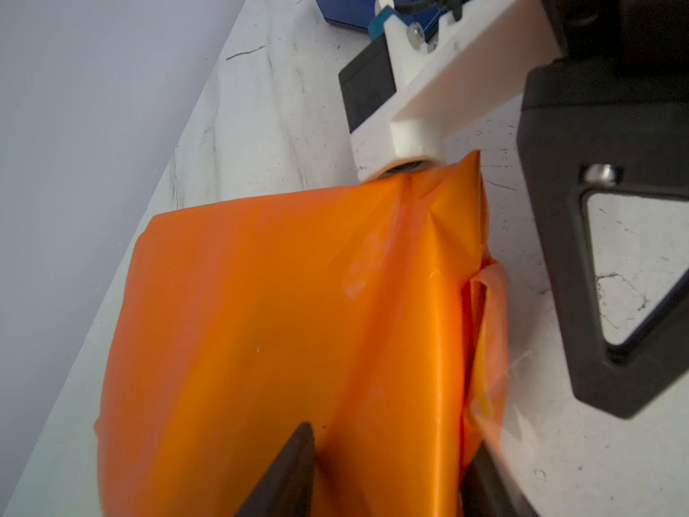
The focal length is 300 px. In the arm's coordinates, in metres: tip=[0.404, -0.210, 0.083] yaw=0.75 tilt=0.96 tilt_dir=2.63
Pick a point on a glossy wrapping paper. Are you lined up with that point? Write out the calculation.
Glossy wrapping paper: at (316, 307)
Spot straight below the gripper: (388, 442)
Gap right in the picture ≈ -0.025 m
Gap up in the picture ≈ 0.041 m
Picture right, in the arm's axes = (cos(yaw), sin(yaw)) = (cos(0.75), sin(0.75)) = (0.732, 0.682)
Picture up, in the arm's axes = (-sin(yaw), cos(yaw)) = (-0.682, 0.732)
Move = gap right × picture right + gap up × picture up = -0.025 × (0.732, 0.682) + 0.041 × (-0.682, 0.732) = (-0.046, 0.013) m
Goal = tip + move = (0.404, -0.210) + (-0.046, 0.013) = (0.358, -0.197) m
Length of the move = √((-0.046)² + 0.013²) = 0.048 m
Lined up (within 0.02 m)? 0.048 ≥ 0.02, so no
